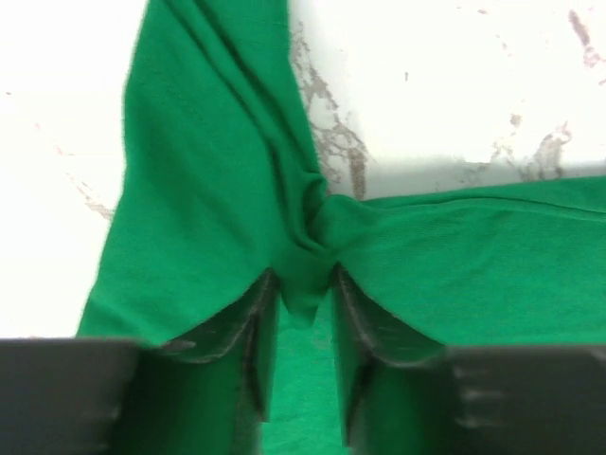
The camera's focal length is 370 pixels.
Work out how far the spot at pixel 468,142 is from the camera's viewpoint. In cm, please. 12.2 cm.
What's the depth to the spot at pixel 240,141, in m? 0.129 m.
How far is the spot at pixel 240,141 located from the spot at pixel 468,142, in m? 0.077 m.
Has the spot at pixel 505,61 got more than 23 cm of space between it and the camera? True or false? False.
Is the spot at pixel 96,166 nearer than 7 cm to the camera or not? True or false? False.
